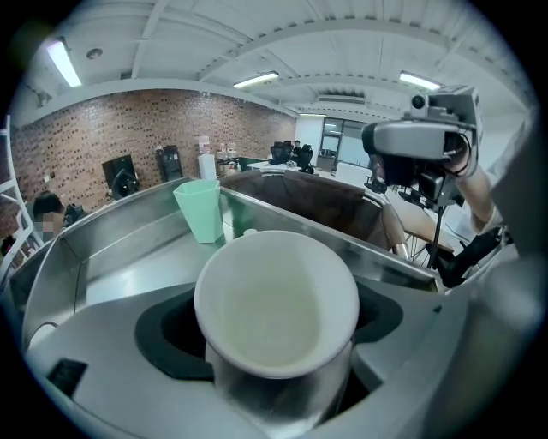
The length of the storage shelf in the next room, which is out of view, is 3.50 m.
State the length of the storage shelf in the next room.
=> The storage shelf in the next room is 3.50 m long.
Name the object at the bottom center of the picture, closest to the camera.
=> It is a white cup.
What is the distance between point (225,165) and the white cup near (276,296), measured point to point? No need to be exact. Say it as you would aloud.
=> Twelve feet
Give me the range from the camera to point (225,165). No need to be exact. Say it as you would aloud.
=> Ten feet
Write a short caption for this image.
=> Fisheye view of cups in a workspace
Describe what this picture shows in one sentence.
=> A fisheye view of a room with a white cup close to the camera, a pale green tumbler behind it by a metal tray, and a brick wall and ceiling lights in the background.
the white cup near (276,296) further from lens than point (318,183)
=> No
